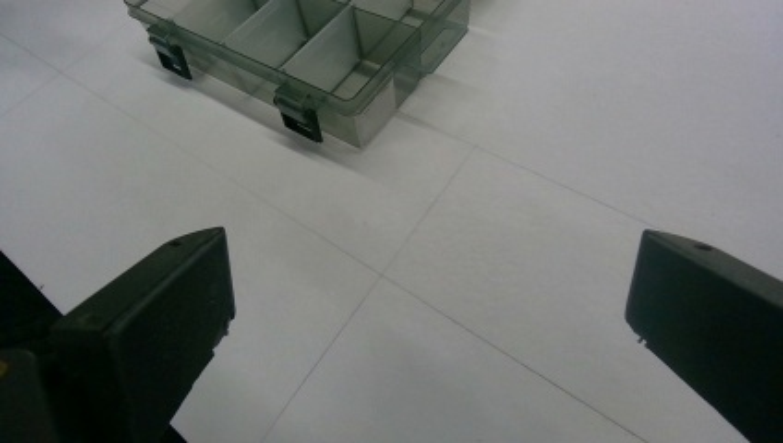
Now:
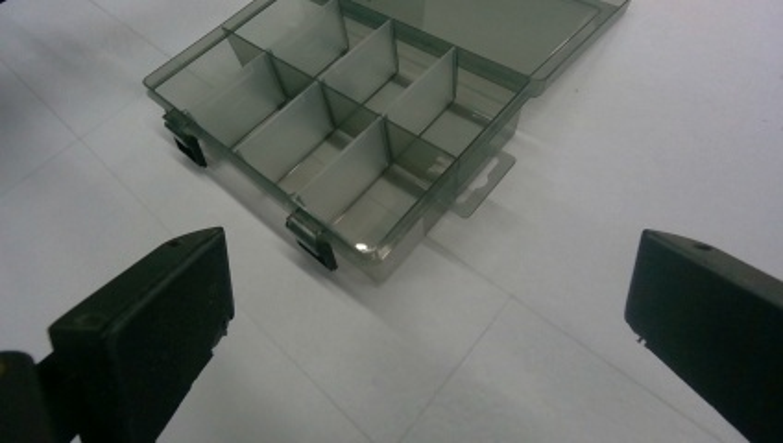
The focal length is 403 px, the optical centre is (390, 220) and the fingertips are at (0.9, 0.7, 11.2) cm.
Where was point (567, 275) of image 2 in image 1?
[521, 126]
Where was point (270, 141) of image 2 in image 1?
[251, 39]
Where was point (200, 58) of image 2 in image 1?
out of view
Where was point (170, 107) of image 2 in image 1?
[155, 19]
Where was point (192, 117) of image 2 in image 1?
[177, 24]
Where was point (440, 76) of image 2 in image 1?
out of view
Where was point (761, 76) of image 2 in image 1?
out of view
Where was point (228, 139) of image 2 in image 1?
[213, 35]
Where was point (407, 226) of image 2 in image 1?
[379, 84]
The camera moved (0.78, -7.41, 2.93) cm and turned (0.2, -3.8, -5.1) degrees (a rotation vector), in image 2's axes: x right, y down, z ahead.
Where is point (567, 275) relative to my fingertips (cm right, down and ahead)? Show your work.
Match in image 1: (521, 126)
Lens distortion: small
With the camera's turn undone = (521, 126) rotated by (-0.2, 3.8, 5.1) degrees = (559, 139)
Parallax in y = 139 − 275 = -136 px
Pixels from centre = 139 − 220 = -81 px
Depth = (focal length × move down − pixels from centre × move ahead) ÷ parallax = (403 × (-7.41) − (-81) × 2.93) ÷ (-136) = (-2986.23 − (-237.33)) ÷ (-136) = -2748.9 ÷ (-136) = 20.2 cm
Right of the camera = (x − centre x) × depth ÷ focal length = (567 − 390) × 20.2 ÷ 403 = 8.9 cm
Down from the camera = (y − centre y) × depth ÷ focal length = (275 − 220) × 20.2 ÷ 403 = 2.8 cm
Offset = (right, down, depth) − fingertips = (8.9, 2.8, 20.2) − (0.9, 0.7, 11.2) = (8.0, 2.1, 9.0) cm
Between the fingers? no
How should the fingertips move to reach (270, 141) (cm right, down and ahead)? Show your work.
Match in image 1: (251, 39)
Lens distortion: small
With the camera's turn undone = (251, 39) rotated by (-0.2, 3.8, 5.1) degrees = (297, 34)
Parallax in y = 34 − 141 = -107 px
Pixels from centre = 34 − 220 = -186 px
Depth = (focal length × move down − pixels from centre × move ahead) ÷ parallax = (403 × (-7.41) − (-186) × 2.93) ÷ (-107) = (-2986.23 − (-544.98)) ÷ (-107) = -2441.25 ÷ (-107) = 22.8 cm
Right of the camera = (x − centre x) × depth ÷ focal length = (270 − 390) × 22.8 ÷ 403 = -6.8 cm
Down from the camera = (y − centre y) × depth ÷ focal length = (141 − 220) × 22.8 ÷ 403 = -4.5 cm
Offset = (right, down, depth) − fingertips = (-6.8, -4.5, 22.8) − (0.9, 0.7, 11.2) = (-7.7, -5.2, 11.6) cm
Between the fingers? no
